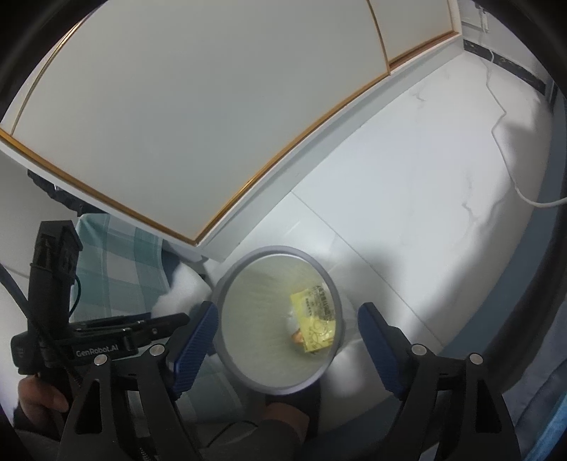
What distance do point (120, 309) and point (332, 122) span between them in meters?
0.629

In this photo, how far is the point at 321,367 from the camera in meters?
0.223

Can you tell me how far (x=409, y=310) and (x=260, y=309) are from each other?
30.4 centimetres

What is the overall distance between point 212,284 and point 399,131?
72.8cm

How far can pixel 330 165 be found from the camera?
582mm

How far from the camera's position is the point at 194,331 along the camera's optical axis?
84 mm

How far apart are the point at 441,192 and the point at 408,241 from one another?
6.17 inches

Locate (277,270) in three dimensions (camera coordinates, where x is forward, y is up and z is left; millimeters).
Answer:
(355, -38, 18)

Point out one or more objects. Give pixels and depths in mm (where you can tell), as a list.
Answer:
- bin (226, 280): 323 mm
- wrapper (315, 316): 418 mm
- foam (180, 291)

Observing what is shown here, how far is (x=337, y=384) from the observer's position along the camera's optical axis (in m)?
0.392

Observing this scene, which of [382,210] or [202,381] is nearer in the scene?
[202,381]

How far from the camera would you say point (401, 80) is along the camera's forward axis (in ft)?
1.653

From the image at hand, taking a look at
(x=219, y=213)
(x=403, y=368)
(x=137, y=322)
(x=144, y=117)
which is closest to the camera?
(x=403, y=368)

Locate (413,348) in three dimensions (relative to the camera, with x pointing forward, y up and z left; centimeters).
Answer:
(7.0, -4.0, -5.0)

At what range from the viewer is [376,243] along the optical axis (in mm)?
464

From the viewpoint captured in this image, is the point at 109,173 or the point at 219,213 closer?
the point at 109,173

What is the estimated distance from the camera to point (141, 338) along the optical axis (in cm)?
12.5

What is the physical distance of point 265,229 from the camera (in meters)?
0.611
